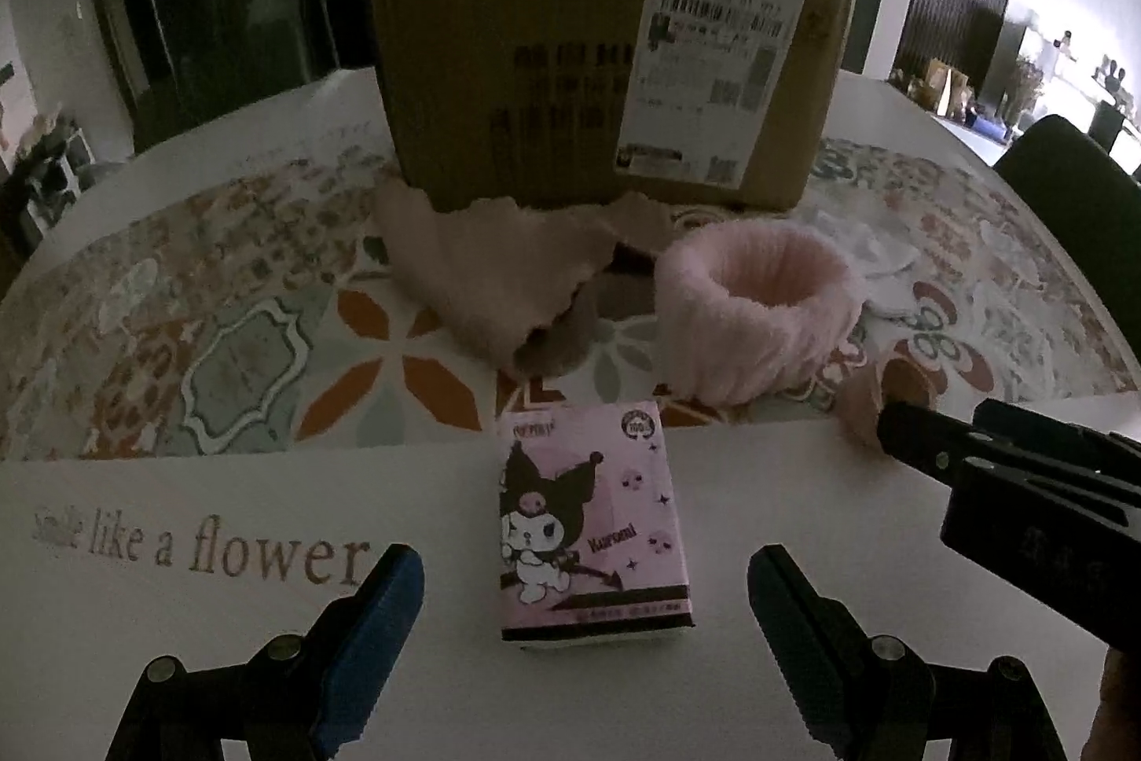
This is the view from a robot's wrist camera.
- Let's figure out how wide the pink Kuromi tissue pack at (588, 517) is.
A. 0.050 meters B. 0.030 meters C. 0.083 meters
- A. 0.050 meters
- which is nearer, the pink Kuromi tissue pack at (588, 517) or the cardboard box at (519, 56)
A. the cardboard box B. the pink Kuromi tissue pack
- B. the pink Kuromi tissue pack
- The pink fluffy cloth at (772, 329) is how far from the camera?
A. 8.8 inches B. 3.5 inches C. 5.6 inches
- C. 5.6 inches
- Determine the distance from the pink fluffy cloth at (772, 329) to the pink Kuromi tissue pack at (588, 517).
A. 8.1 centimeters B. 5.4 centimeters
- A. 8.1 centimeters
